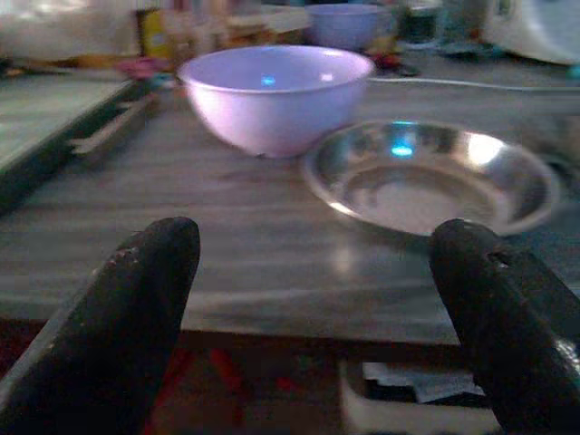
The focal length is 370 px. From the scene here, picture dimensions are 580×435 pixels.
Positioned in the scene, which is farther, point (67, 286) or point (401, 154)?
point (401, 154)

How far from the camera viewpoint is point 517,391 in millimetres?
65

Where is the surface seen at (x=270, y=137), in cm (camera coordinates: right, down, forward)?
(-1.7, -5.8, 27.1)

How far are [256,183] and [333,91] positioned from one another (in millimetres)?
82

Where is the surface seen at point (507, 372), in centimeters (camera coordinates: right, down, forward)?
(3.9, 2.9, 6.7)

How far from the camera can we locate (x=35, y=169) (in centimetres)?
27.1

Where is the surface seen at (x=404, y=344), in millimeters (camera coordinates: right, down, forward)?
(50, 57, 164)

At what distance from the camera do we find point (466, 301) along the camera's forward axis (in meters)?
0.081

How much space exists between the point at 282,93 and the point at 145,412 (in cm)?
20.3

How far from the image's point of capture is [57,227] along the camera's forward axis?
0.750ft

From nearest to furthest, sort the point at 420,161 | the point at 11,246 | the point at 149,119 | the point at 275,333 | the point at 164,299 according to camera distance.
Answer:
the point at 164,299 → the point at 275,333 → the point at 11,246 → the point at 420,161 → the point at 149,119

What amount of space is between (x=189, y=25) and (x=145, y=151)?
193 mm

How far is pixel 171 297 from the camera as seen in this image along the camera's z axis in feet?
0.261

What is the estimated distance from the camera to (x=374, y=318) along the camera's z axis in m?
0.172

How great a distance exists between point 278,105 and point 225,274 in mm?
118

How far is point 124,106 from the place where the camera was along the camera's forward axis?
0.400 m

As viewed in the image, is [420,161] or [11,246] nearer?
[11,246]

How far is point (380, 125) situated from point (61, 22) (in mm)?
412

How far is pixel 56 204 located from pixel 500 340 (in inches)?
10.70

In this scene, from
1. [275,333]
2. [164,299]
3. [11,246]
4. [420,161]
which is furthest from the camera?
[420,161]

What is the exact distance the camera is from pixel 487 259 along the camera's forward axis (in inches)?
2.94

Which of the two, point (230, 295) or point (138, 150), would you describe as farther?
point (138, 150)

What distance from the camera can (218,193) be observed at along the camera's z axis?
257 mm
